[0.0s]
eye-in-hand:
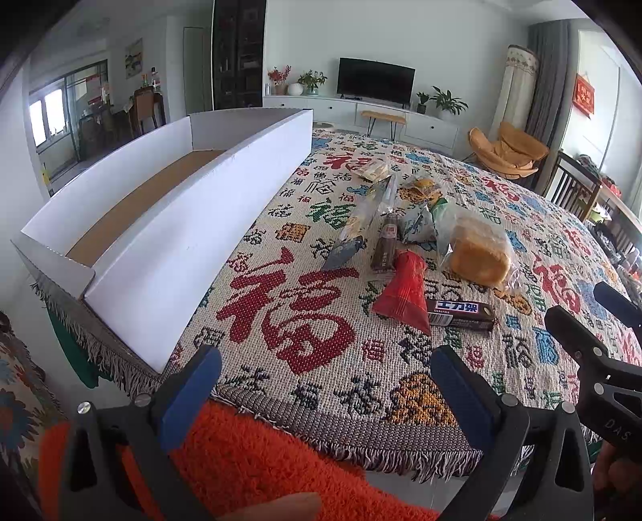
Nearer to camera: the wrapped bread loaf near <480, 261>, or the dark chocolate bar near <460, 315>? the dark chocolate bar
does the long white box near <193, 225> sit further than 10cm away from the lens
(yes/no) yes
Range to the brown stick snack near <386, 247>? 24.8cm
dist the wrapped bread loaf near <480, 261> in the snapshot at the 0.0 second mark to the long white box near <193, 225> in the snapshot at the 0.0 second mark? 27.1cm
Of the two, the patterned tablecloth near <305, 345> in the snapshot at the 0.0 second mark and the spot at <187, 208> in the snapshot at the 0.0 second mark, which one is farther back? the patterned tablecloth near <305, 345> in the snapshot at the 0.0 second mark
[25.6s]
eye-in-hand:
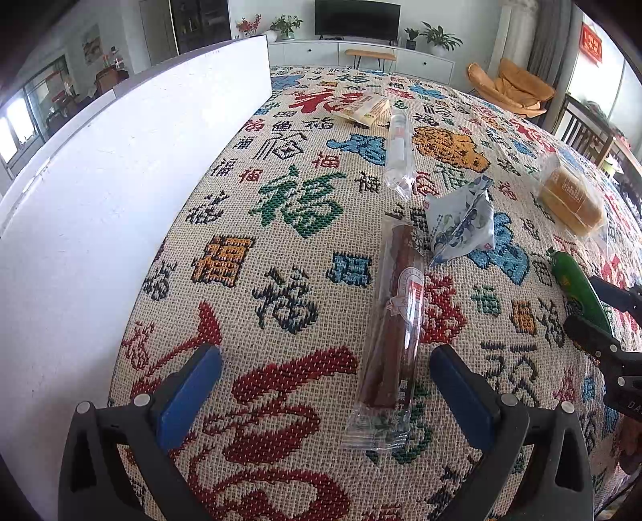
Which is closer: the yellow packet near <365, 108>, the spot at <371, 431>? the spot at <371, 431>
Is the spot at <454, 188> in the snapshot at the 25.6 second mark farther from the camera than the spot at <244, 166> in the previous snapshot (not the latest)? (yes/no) no
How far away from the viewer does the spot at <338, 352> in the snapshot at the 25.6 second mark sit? 11.0cm
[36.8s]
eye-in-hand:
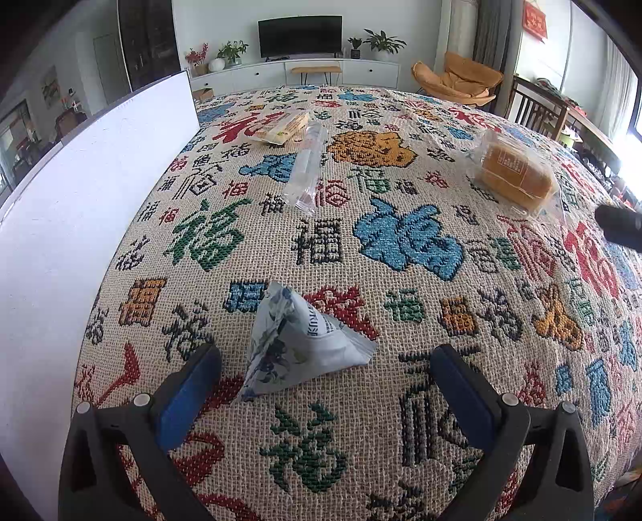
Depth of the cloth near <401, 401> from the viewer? 9.6cm
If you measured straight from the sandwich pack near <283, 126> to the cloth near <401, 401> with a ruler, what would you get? 26.1cm
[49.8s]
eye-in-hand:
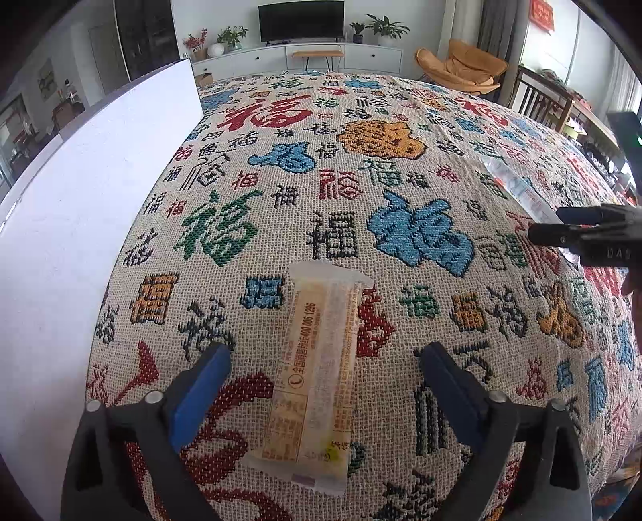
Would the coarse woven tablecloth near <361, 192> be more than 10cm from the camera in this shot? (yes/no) yes
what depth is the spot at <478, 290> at 12.8cm
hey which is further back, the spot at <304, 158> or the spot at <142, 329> the spot at <304, 158>
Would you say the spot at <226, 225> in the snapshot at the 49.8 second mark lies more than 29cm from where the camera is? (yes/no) no
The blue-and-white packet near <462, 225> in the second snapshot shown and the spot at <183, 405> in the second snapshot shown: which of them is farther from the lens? the blue-and-white packet near <462, 225> in the second snapshot shown
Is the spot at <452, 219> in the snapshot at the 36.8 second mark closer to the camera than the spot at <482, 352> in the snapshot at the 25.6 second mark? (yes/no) no
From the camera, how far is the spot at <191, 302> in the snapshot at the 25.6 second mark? 12.1cm
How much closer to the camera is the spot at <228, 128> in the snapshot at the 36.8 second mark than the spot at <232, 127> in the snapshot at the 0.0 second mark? 16.3cm
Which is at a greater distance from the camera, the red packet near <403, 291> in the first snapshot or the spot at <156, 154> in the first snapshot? the spot at <156, 154> in the first snapshot
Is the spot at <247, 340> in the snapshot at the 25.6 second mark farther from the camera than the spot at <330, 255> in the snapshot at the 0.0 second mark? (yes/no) no
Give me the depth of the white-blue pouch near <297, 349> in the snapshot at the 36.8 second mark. 8.3cm
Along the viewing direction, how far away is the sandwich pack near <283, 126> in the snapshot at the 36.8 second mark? 22.5cm
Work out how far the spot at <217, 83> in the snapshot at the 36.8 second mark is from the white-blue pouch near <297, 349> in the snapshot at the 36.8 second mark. 299.1cm
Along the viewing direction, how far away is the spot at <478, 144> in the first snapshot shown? 152.6cm
